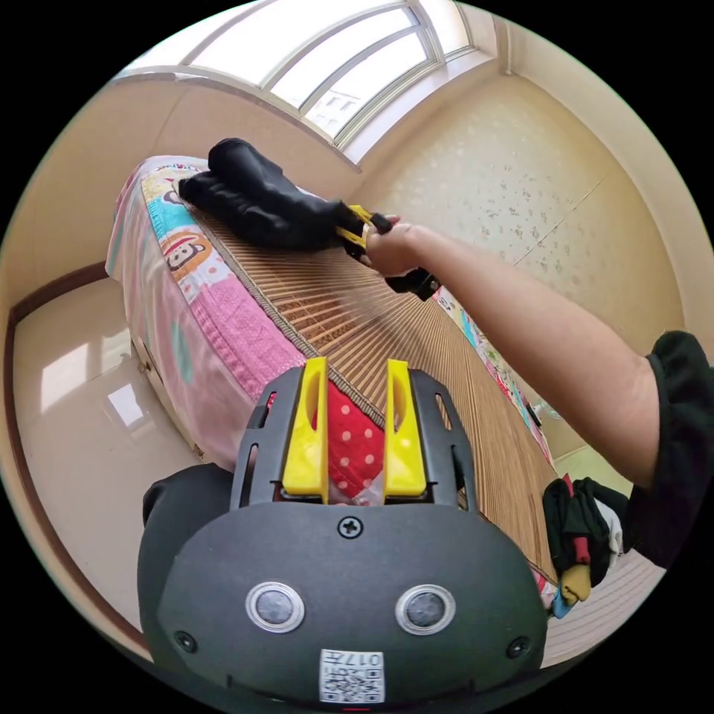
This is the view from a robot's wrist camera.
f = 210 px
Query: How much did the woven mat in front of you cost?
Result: Can't tell from the photo
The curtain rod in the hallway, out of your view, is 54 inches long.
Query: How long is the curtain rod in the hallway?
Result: The curtain rod in the hallway is 54 inches long.
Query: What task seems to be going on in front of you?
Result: Someone seems to be handling a black garment on the bed with a yellow-tipped gripper.
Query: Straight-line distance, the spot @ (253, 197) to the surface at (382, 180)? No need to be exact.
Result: 1744 millimetres
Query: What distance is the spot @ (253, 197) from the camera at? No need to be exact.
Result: 206 millimetres
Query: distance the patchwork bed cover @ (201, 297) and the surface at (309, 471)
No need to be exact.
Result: 212 millimetres
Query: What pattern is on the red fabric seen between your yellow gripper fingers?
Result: Light polka dots
